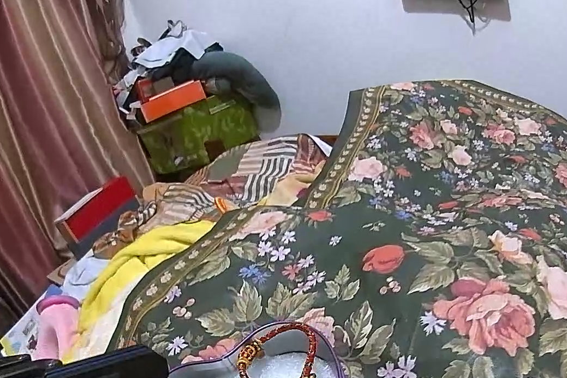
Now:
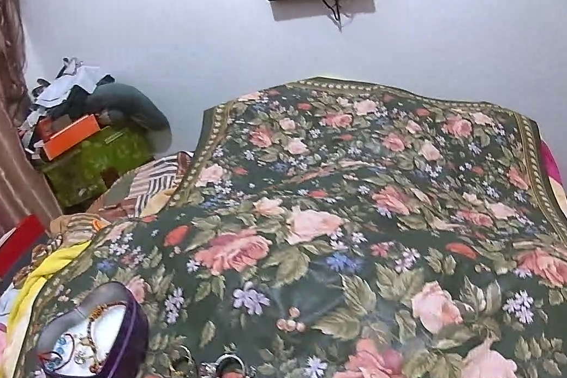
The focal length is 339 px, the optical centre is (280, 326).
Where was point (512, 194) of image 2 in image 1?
out of view
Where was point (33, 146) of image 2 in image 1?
[129, 106]
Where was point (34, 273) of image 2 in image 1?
[124, 249]
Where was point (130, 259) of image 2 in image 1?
[298, 274]
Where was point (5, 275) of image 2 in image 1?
[84, 238]
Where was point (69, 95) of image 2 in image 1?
[173, 57]
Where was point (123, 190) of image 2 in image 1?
[231, 165]
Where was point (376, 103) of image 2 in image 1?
[539, 125]
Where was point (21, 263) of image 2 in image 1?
[104, 227]
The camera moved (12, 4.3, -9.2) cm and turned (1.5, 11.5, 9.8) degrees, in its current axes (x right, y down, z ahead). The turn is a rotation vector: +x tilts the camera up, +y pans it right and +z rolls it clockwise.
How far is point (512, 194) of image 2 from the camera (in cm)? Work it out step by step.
Match in image 1: out of view, so can't triangulate
Estimated depth ≈ 47.1 cm
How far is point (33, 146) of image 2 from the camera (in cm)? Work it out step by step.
Match in image 1: (129, 106)
Lens distortion: too large to triangulate
Estimated depth ≈ 120.0 cm
